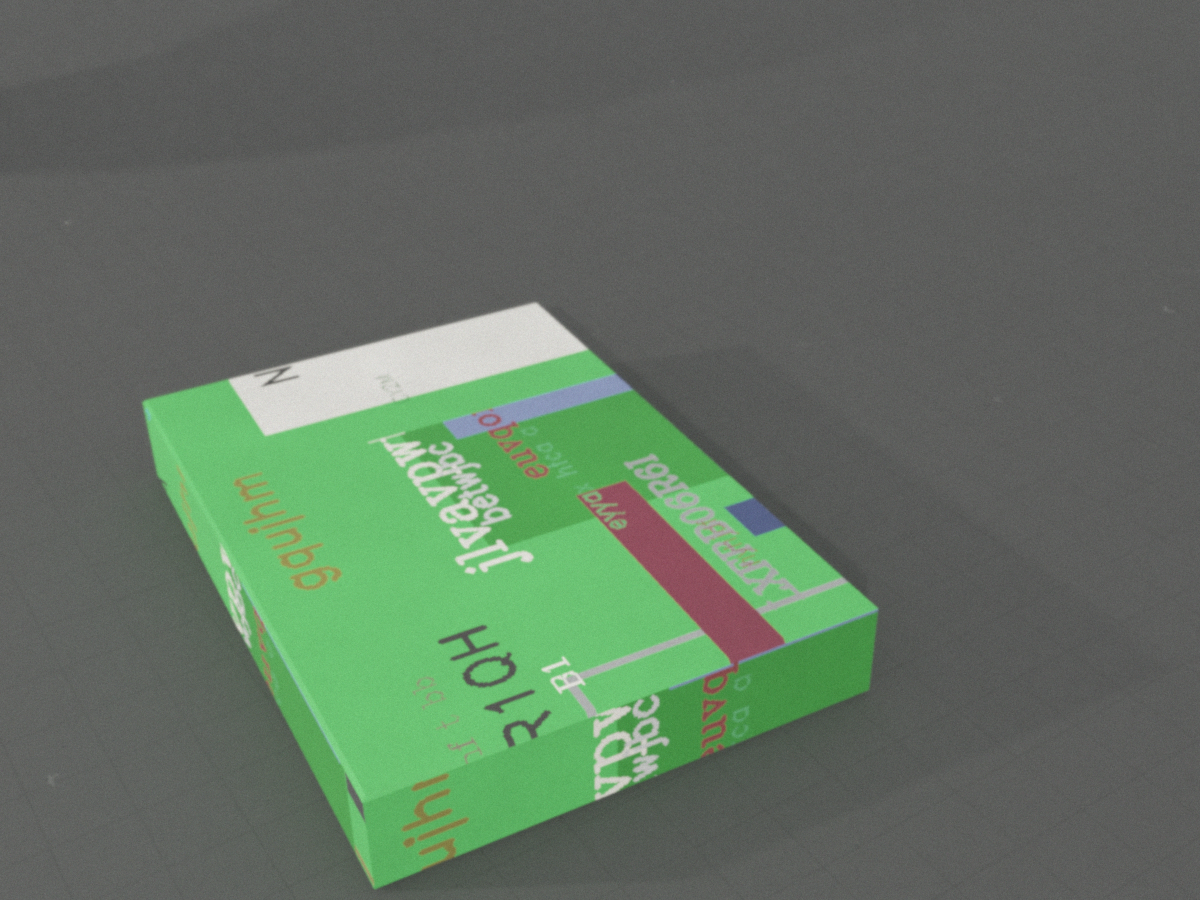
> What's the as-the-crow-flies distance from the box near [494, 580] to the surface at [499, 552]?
Around 0.9 centimetres, point to point.
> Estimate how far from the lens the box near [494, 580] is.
The camera is 27.2 centimetres from the box near [494, 580].
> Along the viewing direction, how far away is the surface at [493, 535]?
Looks like 28.4 centimetres.
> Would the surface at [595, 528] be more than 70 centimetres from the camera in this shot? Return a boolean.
false
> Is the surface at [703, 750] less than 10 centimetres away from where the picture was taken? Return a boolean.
false
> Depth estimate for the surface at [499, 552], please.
Looks like 27.9 centimetres.
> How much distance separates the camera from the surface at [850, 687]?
It's 27.2 centimetres away.
